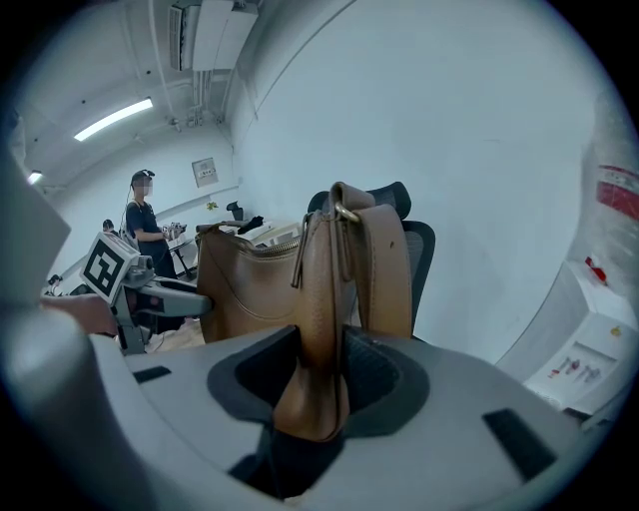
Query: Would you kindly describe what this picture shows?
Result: A gripper holds a brown leather-like bag in front of an office chair, while a person in dark clothes stands in the background.
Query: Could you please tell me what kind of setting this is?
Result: It is an indoor room with white walls and bright ceiling lights.
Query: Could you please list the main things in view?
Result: Brown bag, gripper, office chair, person, patterned marker, ceiling light
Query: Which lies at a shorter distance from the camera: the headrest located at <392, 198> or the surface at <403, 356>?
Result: the surface at <403, 356>
